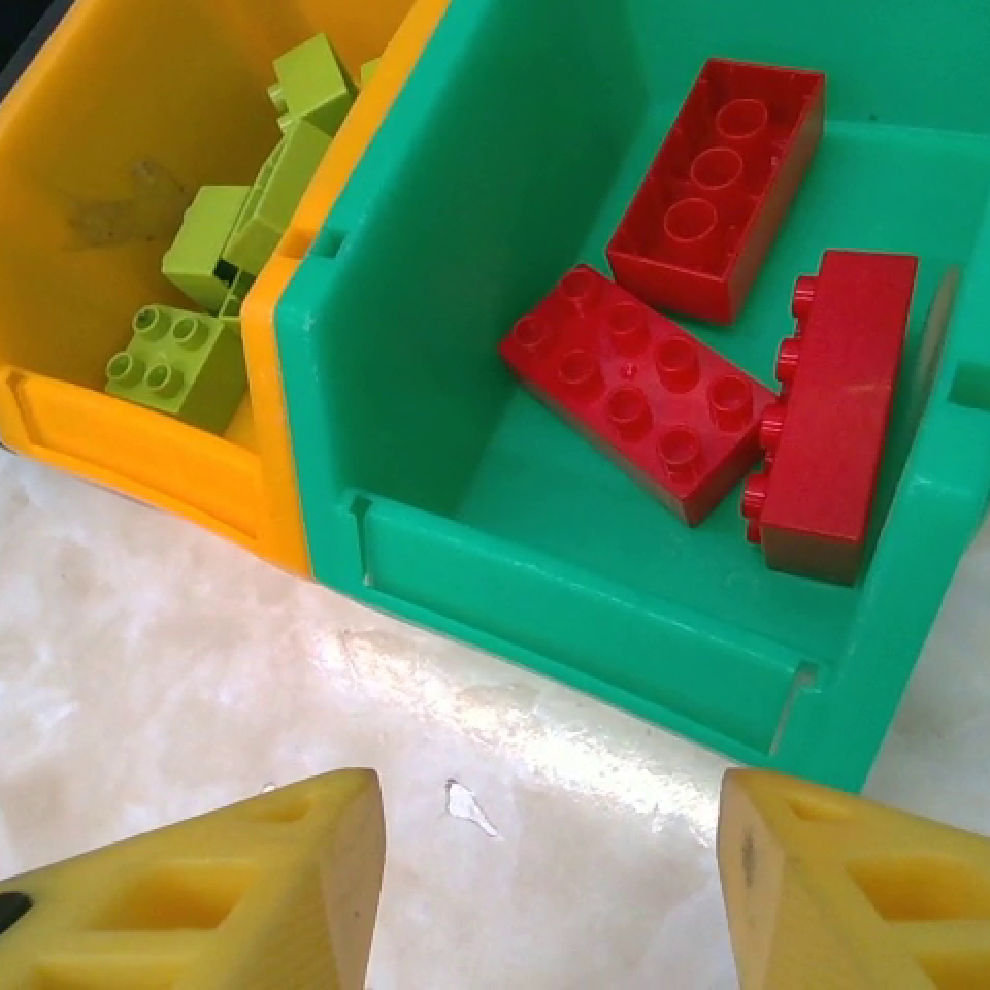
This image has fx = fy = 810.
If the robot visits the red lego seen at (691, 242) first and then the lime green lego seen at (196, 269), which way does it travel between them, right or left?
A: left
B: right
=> A
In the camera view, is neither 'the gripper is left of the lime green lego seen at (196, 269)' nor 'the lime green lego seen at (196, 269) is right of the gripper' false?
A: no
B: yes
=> A
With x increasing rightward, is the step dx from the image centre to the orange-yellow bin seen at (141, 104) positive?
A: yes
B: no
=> B
